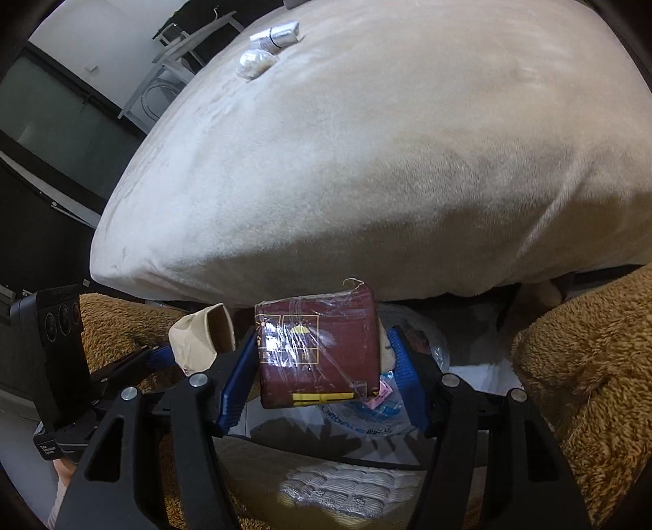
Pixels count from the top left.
Operator: need width of the dark red plastic-wrapped packet
No need to be exact. Use a full sentence.
Robot: For the dark red plastic-wrapped packet, the width is 51 millimetres.
